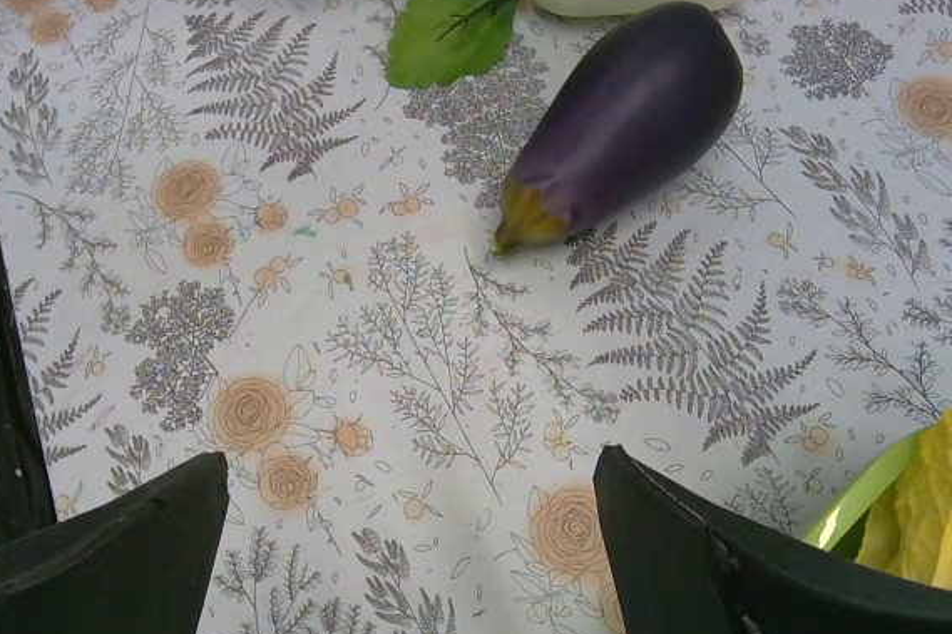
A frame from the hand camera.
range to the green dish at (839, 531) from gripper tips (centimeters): 16.3
